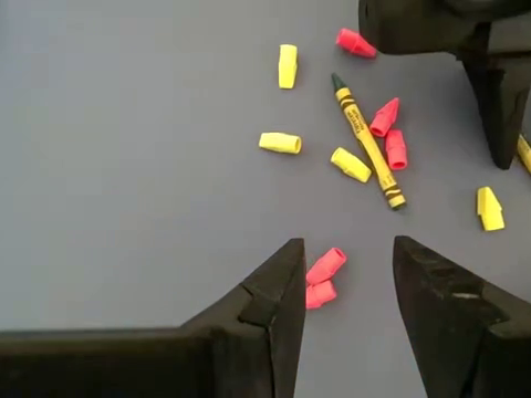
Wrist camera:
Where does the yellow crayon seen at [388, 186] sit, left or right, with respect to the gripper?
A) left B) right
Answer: B
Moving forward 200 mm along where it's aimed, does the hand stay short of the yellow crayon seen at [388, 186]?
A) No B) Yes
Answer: A
